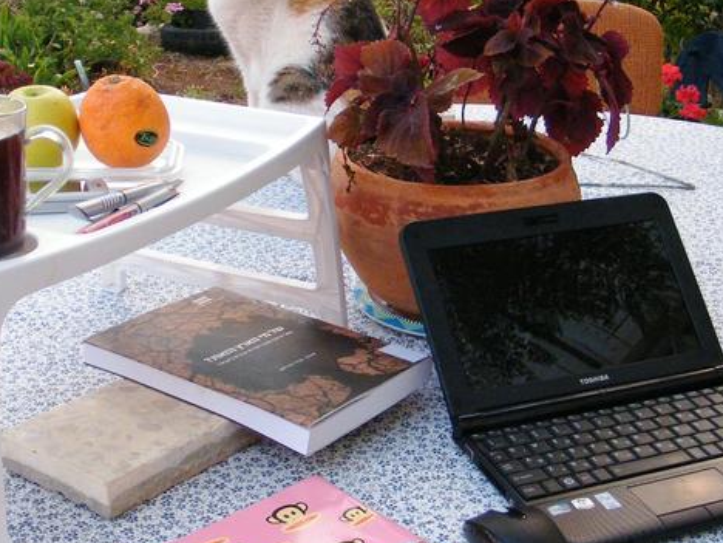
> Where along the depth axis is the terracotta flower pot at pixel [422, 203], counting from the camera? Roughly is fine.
124 cm
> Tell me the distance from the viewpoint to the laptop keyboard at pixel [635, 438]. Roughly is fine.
110 cm
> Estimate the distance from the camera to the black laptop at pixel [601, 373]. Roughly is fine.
116 cm
